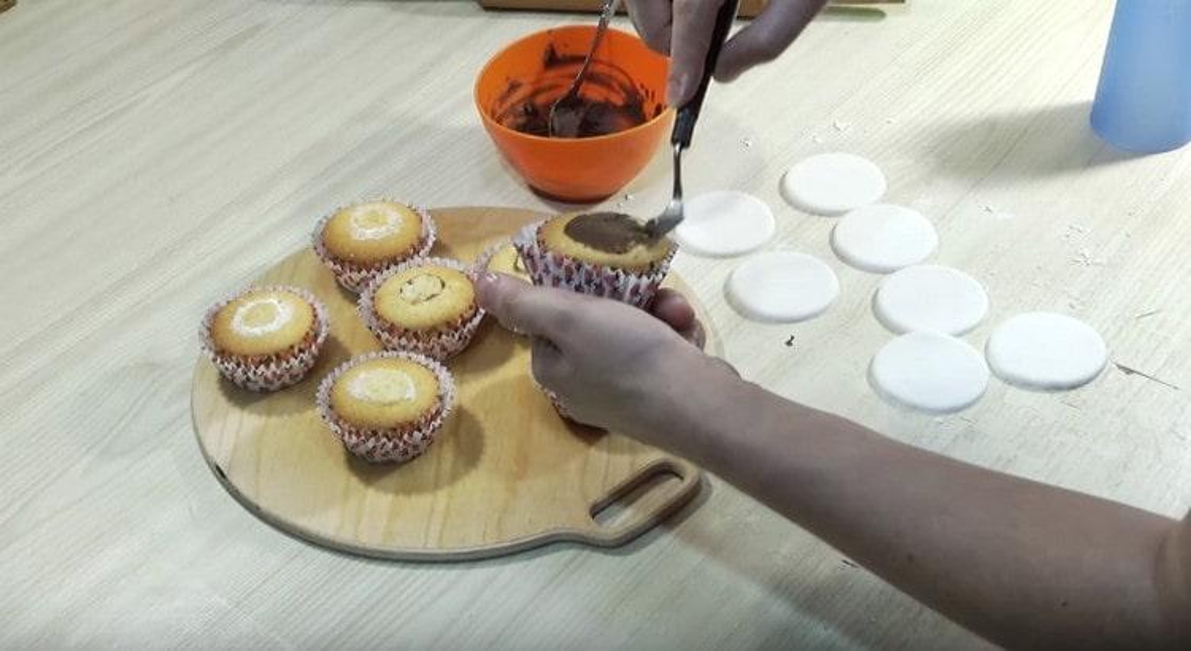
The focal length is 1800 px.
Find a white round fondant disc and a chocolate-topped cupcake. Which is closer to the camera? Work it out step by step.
White round fondant disc: pixel (931, 300), depth ≈ 95.8 cm
Chocolate-topped cupcake: pixel (596, 259), depth ≈ 86.7 cm
Comparison: 86.7 < 95.8
Closer: chocolate-topped cupcake
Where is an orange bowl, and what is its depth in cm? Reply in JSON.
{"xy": [548, 83], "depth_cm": 108.8}
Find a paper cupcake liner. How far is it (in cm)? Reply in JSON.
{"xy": [588, 272], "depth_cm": 86.6}
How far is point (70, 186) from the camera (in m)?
1.094
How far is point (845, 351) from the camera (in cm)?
94.5
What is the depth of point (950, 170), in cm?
105.0
